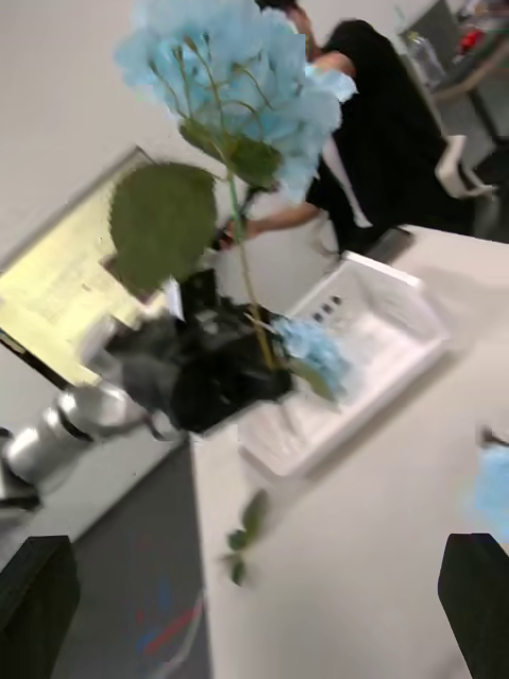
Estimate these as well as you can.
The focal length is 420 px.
- depth from camera for the green leaf at pixel <255, 515>
I need it in inches. No need to be exact. Digits only.
= 26
- Is the green leaf at pixel <255, 515> small enough across to fit a 3.6in opening? Reply YES or NO.
= YES
- What is the longest measurement of the green leaf at pixel <255, 515> in inches? No need to be exact. Digits only.
= 3
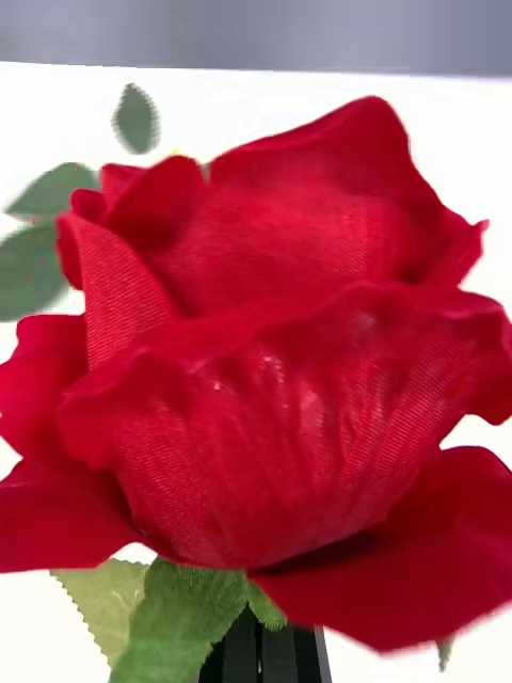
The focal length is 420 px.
- depth from camera for the green leaf at pixel <136, 120>
I need it in inches. No need to be exact. Digits only.
= 9
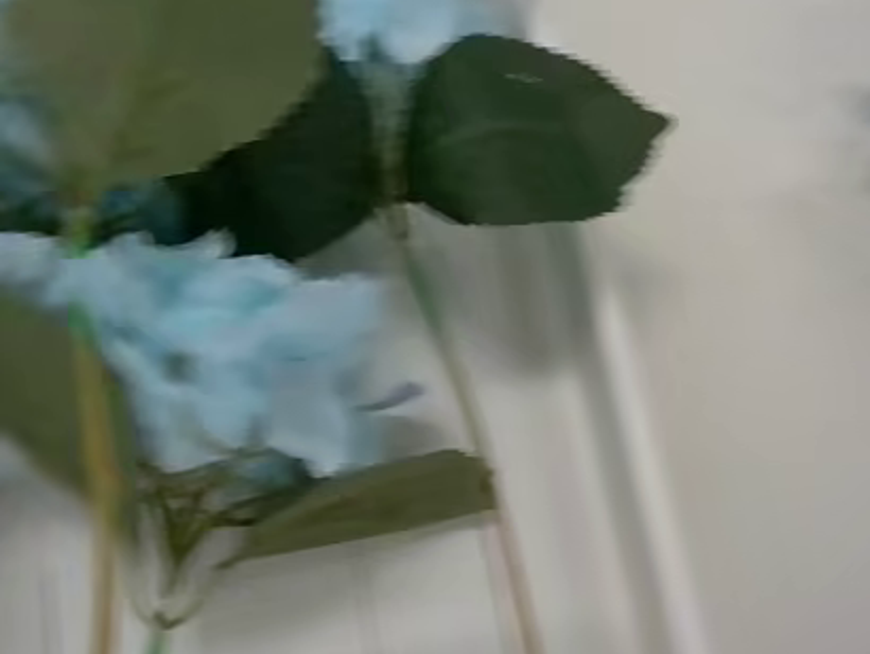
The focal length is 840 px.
- depth from camera for the green leaf at pixel <478, 126>
I need it in inches. No need to be exact. Digits only.
= 12
